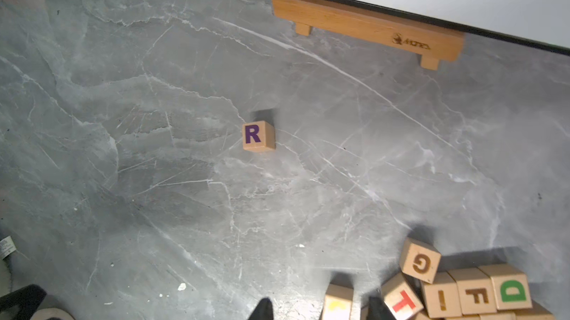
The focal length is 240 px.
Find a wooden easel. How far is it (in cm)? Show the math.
Pixel: (437, 43)
Edges: (273, 9), (459, 54)
Size in pixels = sqrt((459 - 273)**2 + (54 - 9)**2) = 191 px
Actual size ~ 18.6 cm
Depth = focal length * actual size / size in pixels = 240 * 18.6 / 191 = 23.4 cm
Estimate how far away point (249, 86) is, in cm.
31.2
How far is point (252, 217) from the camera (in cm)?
30.5
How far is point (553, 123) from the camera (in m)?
0.24
